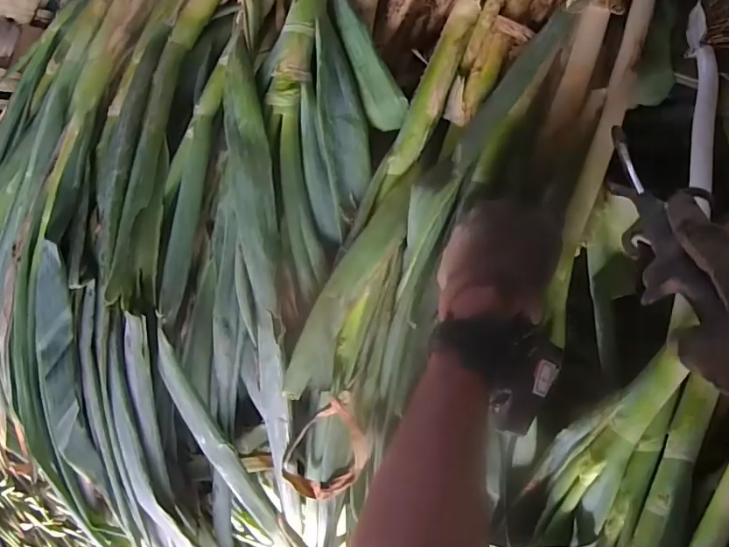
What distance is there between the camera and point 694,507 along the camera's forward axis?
0.29 metres

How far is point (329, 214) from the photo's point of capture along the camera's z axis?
1.565 ft

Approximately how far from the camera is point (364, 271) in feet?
1.48

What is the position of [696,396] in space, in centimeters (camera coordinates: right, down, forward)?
(22.5, 8.1, 30.8)

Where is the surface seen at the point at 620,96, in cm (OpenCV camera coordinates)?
(20.7, -16.2, 41.0)

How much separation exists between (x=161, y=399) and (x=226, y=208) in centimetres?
17.9

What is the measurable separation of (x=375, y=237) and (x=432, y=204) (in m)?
0.06

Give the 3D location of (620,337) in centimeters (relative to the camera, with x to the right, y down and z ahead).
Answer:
(20.7, 5.0, 39.9)

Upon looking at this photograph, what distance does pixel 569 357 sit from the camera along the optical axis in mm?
425

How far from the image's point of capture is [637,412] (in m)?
0.32

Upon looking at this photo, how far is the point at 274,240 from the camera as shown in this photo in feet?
1.46

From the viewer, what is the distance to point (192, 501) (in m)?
0.51

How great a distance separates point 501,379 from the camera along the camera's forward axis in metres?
0.33

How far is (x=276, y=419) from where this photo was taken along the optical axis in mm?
483
